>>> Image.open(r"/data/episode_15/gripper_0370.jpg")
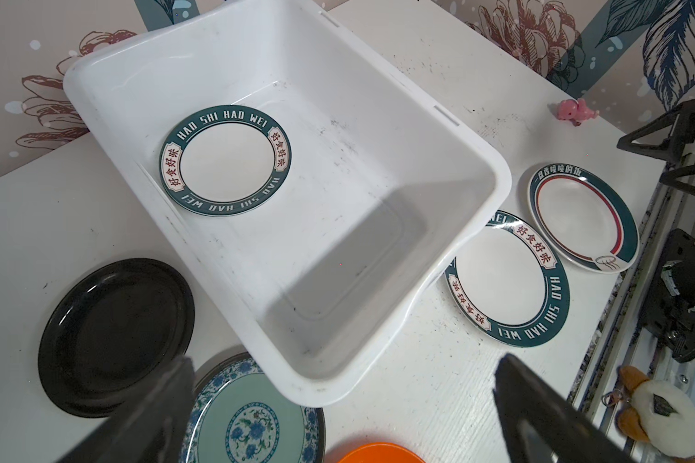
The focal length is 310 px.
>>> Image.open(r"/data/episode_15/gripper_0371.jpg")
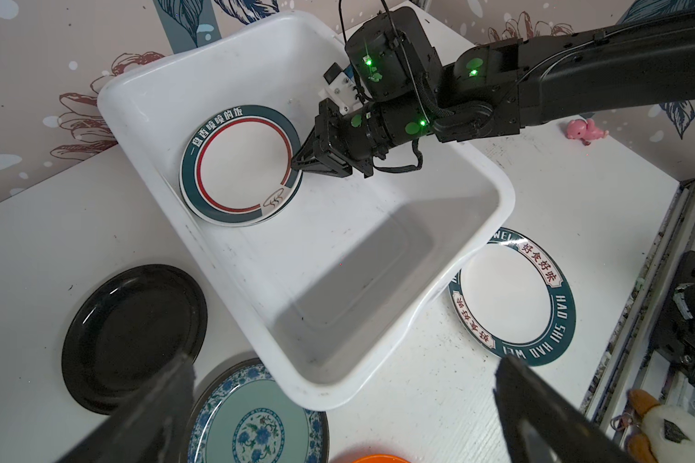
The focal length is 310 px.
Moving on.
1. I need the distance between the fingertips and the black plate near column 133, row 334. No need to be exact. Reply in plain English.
Around 39 cm, I'd say.
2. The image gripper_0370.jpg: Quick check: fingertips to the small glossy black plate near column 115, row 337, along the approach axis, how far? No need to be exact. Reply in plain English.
About 18 cm along the axis.
